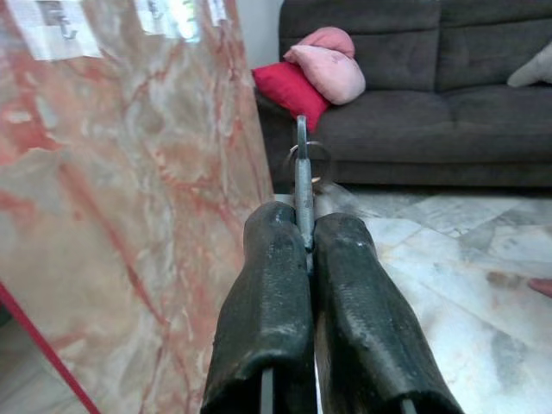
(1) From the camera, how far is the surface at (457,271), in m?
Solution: 1.233 m.
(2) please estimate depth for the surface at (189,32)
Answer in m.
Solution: 0.698 m.
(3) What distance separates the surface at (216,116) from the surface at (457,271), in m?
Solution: 0.988 m.
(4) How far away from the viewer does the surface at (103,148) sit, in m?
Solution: 0.460 m.
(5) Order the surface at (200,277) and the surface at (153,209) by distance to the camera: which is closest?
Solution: The surface at (153,209).
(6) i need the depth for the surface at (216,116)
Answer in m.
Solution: 0.797 m.
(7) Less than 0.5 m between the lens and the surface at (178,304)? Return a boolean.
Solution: False
